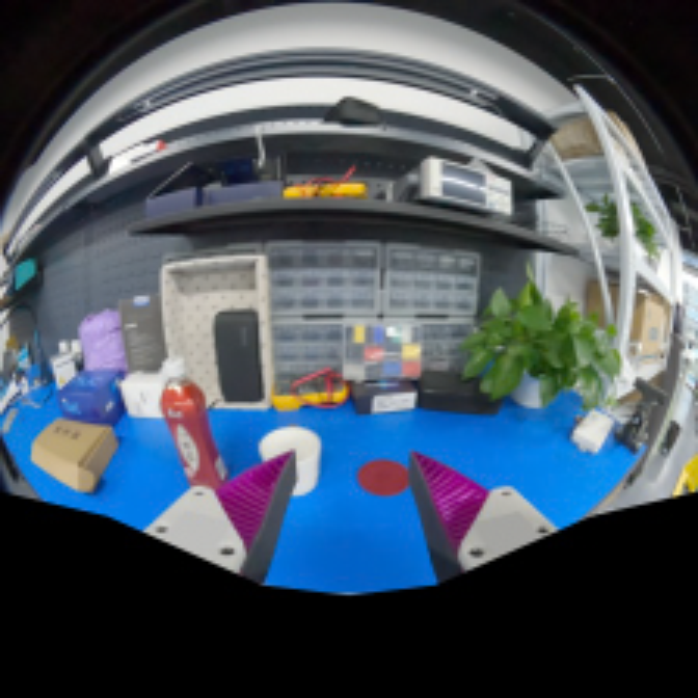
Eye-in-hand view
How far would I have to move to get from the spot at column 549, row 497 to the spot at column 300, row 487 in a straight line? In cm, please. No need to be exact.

42 centimetres

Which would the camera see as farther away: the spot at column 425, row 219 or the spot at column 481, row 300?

the spot at column 481, row 300

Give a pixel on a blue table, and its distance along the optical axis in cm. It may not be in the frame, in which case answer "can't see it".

column 359, row 537, 30 centimetres

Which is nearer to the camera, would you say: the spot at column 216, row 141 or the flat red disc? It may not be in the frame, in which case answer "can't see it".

the flat red disc

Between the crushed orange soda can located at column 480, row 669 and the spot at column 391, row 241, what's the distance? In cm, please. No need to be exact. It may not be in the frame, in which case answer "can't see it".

can't see it

